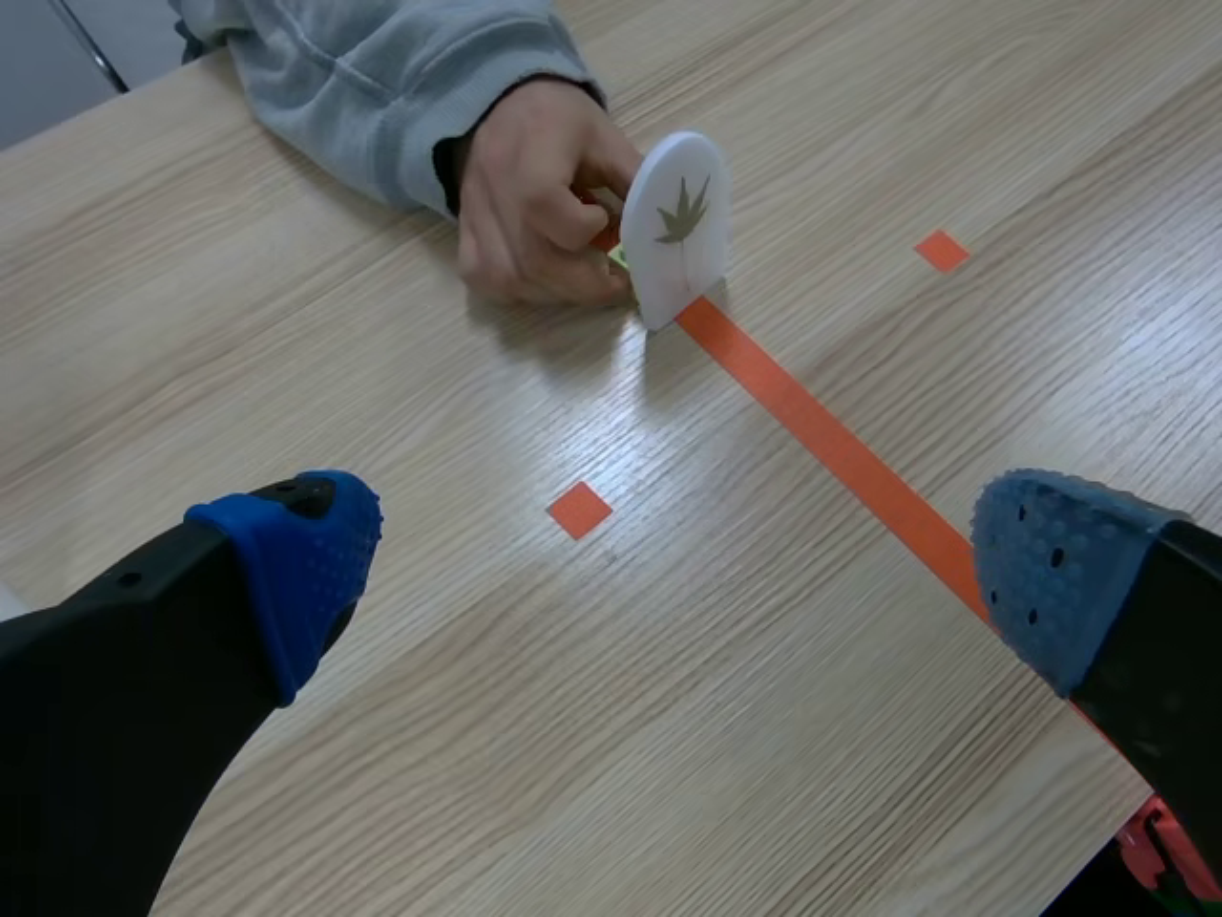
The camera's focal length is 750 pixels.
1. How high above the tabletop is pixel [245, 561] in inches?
8 in
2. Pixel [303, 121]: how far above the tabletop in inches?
1 in
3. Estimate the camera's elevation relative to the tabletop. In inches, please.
11 in
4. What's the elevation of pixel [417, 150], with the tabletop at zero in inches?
2 in
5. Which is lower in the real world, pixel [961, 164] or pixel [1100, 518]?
pixel [961, 164]
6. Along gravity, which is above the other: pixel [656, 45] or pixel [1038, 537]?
pixel [1038, 537]
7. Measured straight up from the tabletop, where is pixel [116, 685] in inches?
9 in
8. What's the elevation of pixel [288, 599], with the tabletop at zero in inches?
8 in
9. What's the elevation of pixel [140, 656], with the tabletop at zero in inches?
9 in
